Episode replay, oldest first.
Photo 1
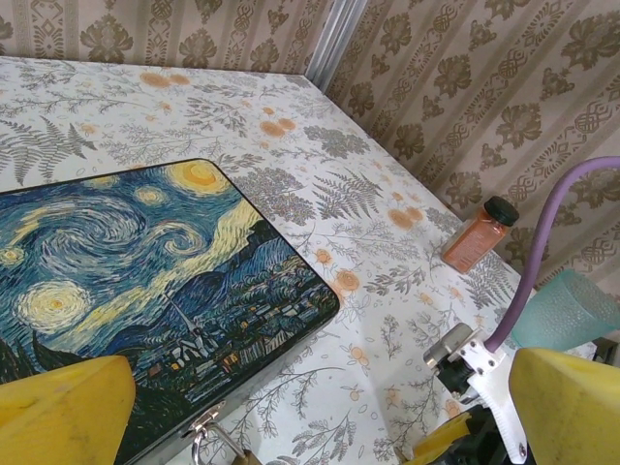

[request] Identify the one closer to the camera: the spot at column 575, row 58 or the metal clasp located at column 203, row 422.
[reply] The metal clasp located at column 203, row 422.
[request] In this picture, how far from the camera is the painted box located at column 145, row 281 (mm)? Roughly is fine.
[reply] Roughly 224 mm.
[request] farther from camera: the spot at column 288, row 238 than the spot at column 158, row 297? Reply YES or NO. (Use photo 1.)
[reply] YES.
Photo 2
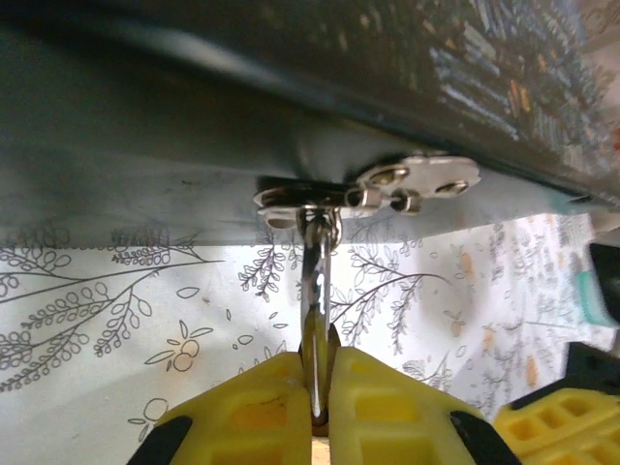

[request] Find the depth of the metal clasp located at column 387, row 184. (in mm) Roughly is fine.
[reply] Roughly 59 mm.
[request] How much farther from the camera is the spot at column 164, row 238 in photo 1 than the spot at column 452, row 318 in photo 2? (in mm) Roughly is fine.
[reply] 48 mm.
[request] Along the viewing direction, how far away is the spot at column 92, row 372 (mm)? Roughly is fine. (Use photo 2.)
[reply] Roughly 87 mm.
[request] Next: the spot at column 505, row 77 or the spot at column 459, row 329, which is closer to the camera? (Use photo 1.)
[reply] The spot at column 459, row 329.
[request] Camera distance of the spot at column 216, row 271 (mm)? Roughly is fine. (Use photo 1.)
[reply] Roughly 249 mm.
